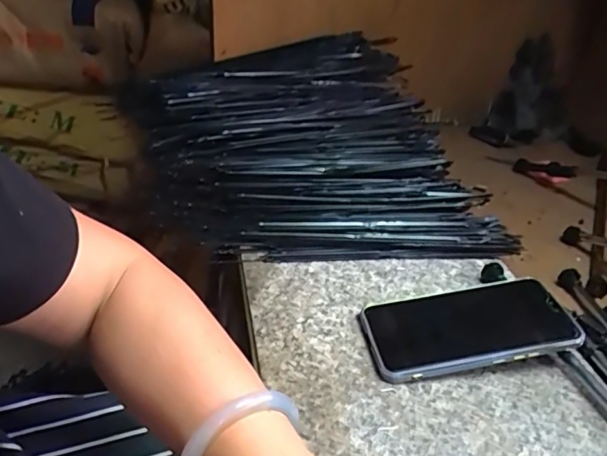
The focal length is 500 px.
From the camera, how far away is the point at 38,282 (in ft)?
0.843

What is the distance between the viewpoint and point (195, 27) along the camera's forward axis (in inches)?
44.65

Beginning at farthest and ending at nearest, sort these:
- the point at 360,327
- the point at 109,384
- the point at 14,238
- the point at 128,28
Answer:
1. the point at 128,28
2. the point at 360,327
3. the point at 109,384
4. the point at 14,238

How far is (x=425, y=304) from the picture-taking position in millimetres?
423

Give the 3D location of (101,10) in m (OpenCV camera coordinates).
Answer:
(-0.414, -0.445, 1.031)

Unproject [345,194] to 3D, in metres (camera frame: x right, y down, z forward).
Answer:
(0.045, -0.035, 0.539)

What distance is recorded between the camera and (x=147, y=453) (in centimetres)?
44.7

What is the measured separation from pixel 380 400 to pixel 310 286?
13.0 centimetres

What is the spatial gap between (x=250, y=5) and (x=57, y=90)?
0.614 meters

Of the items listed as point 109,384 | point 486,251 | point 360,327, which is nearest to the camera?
point 109,384

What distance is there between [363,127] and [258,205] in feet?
0.632

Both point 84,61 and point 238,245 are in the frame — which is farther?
point 84,61

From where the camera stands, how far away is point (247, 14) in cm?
68.7

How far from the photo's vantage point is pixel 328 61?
695 mm

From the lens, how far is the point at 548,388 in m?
0.378

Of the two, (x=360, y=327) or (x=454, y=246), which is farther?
(x=454, y=246)

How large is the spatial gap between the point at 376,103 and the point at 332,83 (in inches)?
2.57

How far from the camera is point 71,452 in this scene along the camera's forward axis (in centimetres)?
42.7

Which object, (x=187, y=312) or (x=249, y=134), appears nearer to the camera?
(x=187, y=312)

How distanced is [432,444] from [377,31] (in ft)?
2.150

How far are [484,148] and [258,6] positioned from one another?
1.362 feet

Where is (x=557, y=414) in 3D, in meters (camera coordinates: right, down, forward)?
(0.182, 0.133, 0.360)

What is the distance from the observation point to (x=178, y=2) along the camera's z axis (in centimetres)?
109.1
